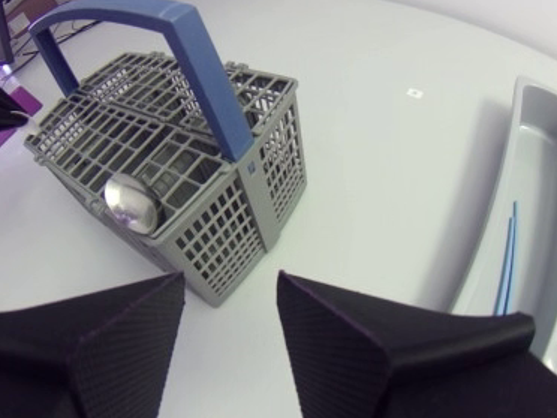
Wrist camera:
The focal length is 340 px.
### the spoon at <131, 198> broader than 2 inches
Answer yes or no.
No

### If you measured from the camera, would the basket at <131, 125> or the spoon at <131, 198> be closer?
The spoon

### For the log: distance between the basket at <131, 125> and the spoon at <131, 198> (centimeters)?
9.2 centimeters

